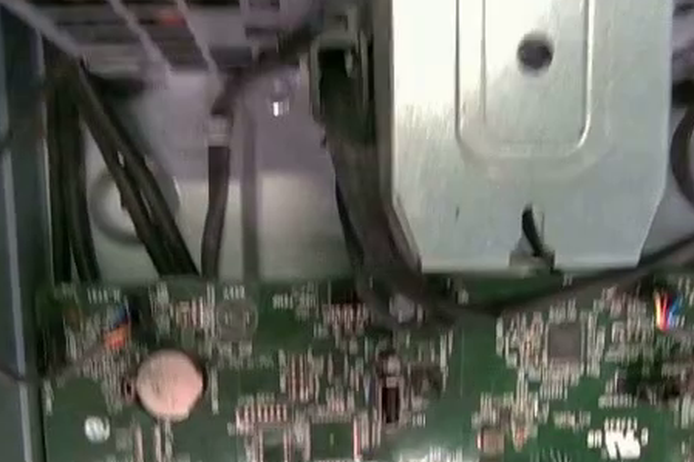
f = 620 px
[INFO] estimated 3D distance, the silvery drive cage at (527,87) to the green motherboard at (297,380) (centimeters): 11.5
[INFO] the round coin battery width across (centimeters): 2.1
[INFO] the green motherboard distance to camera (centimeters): 19.0
